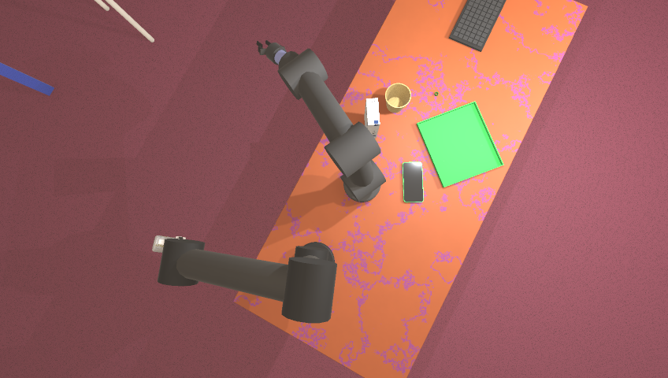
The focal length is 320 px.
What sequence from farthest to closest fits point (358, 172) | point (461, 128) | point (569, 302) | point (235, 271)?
point (569, 302), point (461, 128), point (358, 172), point (235, 271)

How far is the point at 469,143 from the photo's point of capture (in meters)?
1.169

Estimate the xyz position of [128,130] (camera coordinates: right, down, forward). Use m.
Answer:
(-1.234, -0.353, 1.951)

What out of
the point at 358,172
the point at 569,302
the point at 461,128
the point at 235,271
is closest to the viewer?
the point at 235,271

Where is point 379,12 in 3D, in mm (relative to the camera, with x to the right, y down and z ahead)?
(271, -1054, 1943)

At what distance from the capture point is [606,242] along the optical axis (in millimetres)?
1722

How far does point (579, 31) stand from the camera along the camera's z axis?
6.103 ft

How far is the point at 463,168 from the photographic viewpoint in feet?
3.807

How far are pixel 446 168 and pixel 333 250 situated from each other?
1.637 ft

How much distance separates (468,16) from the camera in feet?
3.967

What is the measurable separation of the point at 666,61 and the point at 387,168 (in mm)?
1889

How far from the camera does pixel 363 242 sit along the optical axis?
1.154 metres

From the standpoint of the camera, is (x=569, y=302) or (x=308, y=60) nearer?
(x=308, y=60)

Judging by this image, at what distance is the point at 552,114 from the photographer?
1.815 m

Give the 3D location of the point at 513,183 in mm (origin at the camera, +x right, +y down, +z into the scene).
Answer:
(986, -32, 1785)

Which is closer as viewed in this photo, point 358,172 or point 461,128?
point 358,172

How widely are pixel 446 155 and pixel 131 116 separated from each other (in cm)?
183.8

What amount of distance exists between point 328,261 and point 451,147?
2.315 feet

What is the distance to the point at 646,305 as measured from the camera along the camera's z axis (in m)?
1.676

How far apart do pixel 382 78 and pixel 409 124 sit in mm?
205

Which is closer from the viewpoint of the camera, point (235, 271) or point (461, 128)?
point (235, 271)

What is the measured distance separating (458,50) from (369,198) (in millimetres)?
655

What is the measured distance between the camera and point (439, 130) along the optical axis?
1181mm
